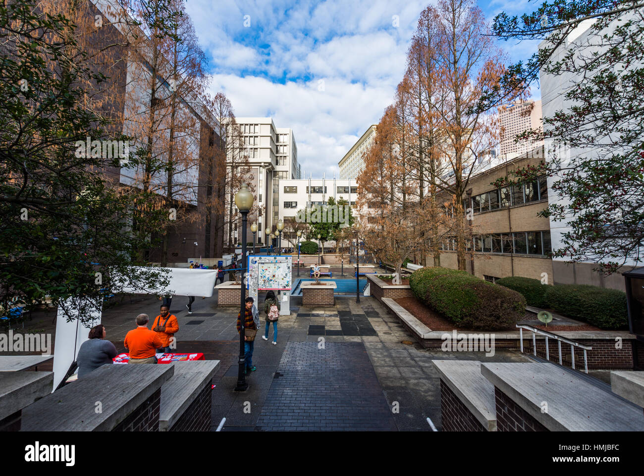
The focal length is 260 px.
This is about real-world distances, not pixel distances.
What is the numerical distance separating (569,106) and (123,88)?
20081mm

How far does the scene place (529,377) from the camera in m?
2.86

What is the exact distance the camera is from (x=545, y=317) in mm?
8453

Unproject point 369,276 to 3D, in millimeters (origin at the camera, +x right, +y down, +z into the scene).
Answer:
(3523, 2840, 19469)

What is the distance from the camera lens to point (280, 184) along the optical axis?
61938 mm

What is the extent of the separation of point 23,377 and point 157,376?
1.01 meters

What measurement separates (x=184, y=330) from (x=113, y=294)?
780 cm

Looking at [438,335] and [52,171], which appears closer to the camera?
[52,171]

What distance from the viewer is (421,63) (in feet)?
51.9

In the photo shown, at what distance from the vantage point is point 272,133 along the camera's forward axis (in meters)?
67.1

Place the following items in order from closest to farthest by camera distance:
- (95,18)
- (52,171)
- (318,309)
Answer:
(52,171) → (95,18) → (318,309)

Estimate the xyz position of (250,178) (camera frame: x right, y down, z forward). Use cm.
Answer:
(-683, -571, 2512)

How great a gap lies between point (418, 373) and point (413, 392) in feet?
3.40

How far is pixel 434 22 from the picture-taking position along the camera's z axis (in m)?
14.9

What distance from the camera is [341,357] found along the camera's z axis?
7789 millimetres

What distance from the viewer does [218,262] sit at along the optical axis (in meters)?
28.2

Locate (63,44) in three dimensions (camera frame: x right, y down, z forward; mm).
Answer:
(-2970, -2227, 3006)

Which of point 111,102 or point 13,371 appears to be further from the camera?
point 111,102

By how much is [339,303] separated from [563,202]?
12.1 meters

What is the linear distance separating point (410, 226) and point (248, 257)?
30.0 ft

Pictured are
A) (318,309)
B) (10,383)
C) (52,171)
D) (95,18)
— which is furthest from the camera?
(318,309)

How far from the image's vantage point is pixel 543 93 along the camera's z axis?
1417 centimetres
